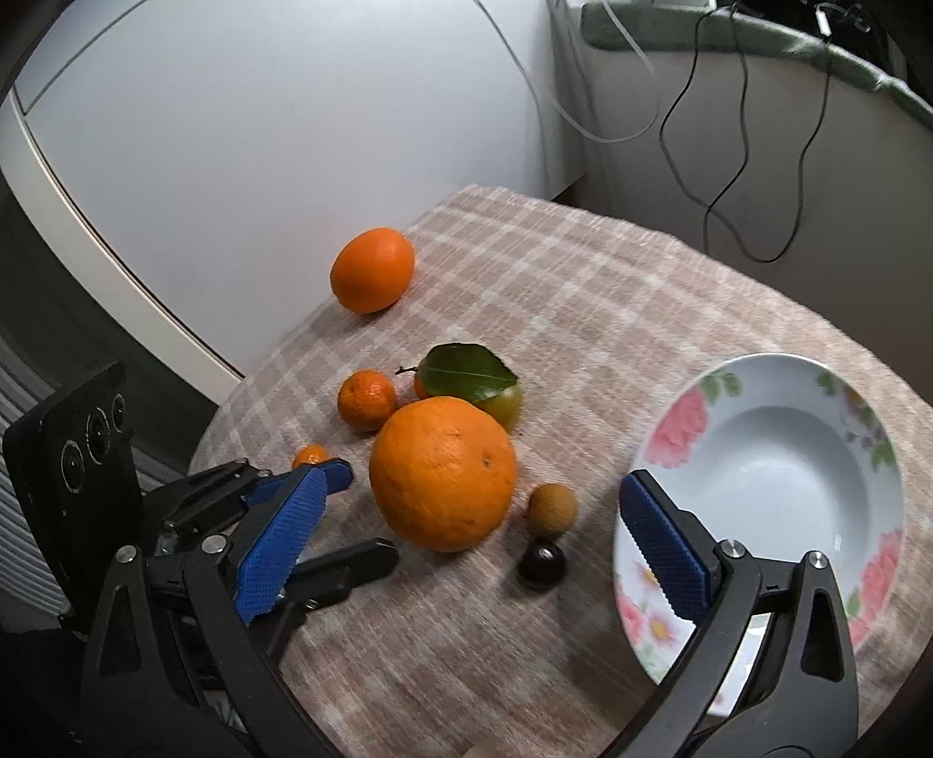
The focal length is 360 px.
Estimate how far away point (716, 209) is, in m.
0.392
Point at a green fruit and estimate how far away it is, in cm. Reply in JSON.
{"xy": [503, 406], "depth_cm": 19.0}
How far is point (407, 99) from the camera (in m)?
0.304
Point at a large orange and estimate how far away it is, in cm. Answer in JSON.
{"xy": [442, 462], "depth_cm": 13.8}
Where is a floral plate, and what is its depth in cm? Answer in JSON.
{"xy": [756, 427], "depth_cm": 14.1}
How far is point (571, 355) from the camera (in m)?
0.220
